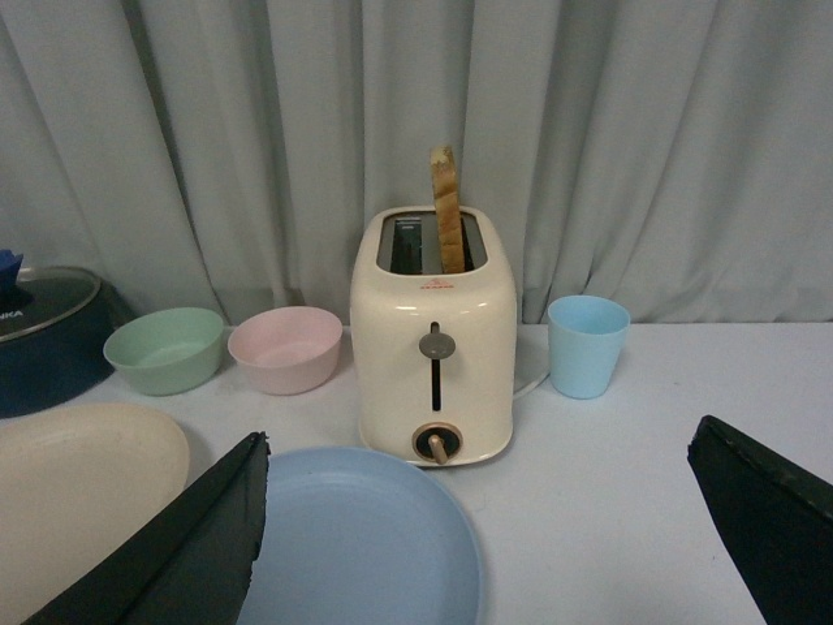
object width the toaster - 120 millimetres.
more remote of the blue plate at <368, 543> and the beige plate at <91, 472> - The beige plate.
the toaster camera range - 345 millimetres.
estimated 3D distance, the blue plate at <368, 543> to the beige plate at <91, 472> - 245 millimetres.
